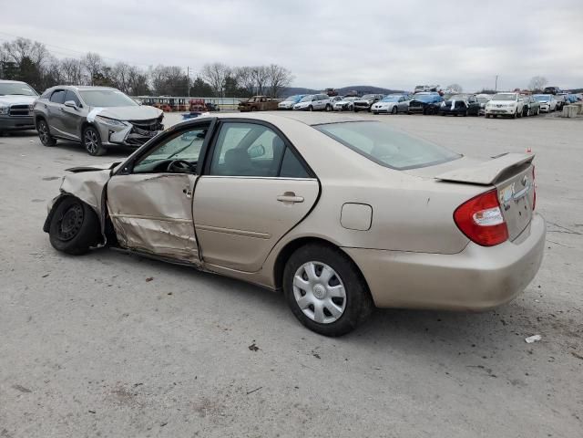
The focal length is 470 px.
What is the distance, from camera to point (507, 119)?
30422 millimetres

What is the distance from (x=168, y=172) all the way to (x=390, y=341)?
224 cm

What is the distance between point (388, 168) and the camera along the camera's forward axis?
3.00 m

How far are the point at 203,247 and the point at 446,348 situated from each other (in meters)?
1.96

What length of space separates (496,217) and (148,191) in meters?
2.79

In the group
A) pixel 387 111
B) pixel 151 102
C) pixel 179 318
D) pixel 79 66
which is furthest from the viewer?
pixel 79 66

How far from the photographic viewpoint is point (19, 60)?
237 ft

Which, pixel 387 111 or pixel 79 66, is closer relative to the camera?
pixel 387 111

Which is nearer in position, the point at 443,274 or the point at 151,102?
the point at 443,274

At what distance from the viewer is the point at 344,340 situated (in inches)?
125

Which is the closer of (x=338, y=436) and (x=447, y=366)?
(x=338, y=436)

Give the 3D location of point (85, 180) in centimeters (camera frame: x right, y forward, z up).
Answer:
(-203, 464, 38)

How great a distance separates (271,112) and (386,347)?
1986 millimetres

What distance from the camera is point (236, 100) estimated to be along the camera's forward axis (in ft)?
209

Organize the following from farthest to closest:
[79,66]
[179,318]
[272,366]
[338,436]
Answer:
[79,66] → [179,318] → [272,366] → [338,436]

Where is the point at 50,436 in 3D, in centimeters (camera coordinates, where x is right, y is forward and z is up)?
(-119, 232, -107)

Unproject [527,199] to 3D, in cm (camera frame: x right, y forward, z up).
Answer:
(161, 322, 13)

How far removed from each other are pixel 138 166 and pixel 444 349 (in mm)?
2986

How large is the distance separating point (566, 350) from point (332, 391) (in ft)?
5.23

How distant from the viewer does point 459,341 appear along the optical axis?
10.5ft

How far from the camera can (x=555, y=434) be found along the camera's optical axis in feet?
7.55

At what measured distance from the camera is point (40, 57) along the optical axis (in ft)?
249

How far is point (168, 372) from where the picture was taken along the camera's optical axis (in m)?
2.84
